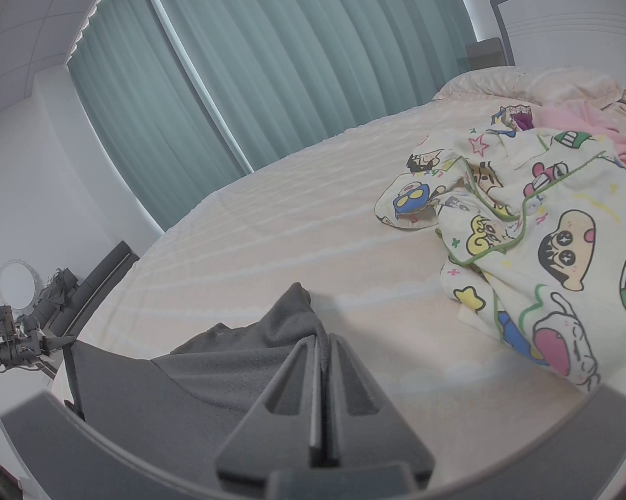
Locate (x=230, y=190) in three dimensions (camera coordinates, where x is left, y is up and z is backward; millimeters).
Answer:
(431, 305, -983)

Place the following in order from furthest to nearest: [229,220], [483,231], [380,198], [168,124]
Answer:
1. [168,124]
2. [229,220]
3. [380,198]
4. [483,231]

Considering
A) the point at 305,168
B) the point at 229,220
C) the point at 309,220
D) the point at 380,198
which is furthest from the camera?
the point at 305,168

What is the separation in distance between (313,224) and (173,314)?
0.30 meters

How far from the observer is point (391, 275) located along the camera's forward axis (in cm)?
18.5

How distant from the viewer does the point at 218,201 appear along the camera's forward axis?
3.068 feet

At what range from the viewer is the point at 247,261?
33.4 centimetres

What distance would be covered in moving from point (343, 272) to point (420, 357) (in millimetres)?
116

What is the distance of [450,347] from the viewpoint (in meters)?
0.12

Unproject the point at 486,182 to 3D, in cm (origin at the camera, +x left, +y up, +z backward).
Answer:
(-16.3, 6.1, -14.4)

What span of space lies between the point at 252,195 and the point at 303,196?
0.31m

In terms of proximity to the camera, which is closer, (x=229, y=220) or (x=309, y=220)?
(x=309, y=220)

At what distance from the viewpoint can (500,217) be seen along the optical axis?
0.431 feet

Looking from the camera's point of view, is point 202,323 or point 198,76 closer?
point 202,323

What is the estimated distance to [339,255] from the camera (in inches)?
9.46

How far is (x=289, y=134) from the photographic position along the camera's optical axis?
1.25 meters

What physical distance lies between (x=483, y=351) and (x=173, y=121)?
2031 mm

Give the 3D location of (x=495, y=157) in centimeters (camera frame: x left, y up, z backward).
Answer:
(-16.9, 8.2, -13.3)

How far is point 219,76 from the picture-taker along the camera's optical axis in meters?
1.01

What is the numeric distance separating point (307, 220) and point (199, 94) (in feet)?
5.09

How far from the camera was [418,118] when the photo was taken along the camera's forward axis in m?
0.54

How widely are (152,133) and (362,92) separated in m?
1.76
